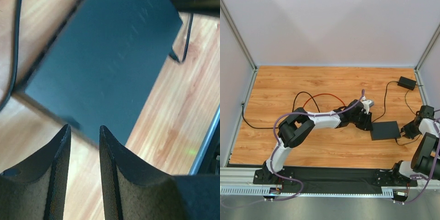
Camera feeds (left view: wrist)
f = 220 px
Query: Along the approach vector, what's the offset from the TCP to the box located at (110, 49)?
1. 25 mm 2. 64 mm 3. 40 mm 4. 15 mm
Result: 2
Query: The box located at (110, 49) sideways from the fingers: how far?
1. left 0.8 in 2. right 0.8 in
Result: 2
